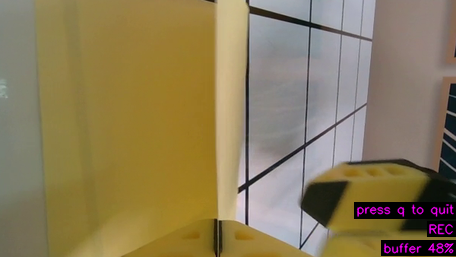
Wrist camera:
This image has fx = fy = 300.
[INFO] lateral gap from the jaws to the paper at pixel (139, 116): left by 3 centimeters
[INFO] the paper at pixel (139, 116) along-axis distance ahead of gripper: 3 centimeters
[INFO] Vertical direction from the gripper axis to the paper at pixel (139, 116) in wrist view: up
